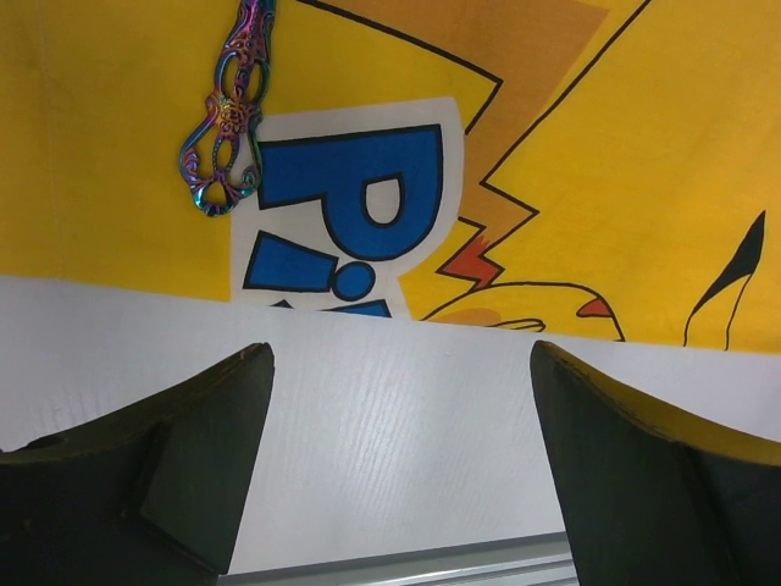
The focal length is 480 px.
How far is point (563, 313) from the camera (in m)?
0.228
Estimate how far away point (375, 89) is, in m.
0.153
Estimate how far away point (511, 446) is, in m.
0.279
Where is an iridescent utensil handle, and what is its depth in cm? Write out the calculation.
Pixel: (234, 115)
Edge pixels: (216, 214), (231, 32)
Size in pixels = √((231 − 216)² + (214 − 32)²) = 183 px
Actual size ≈ 5.6 cm
Distance = focal length × actual size / size in pixels = 480 × 5.6 / 183 = 14.7 cm
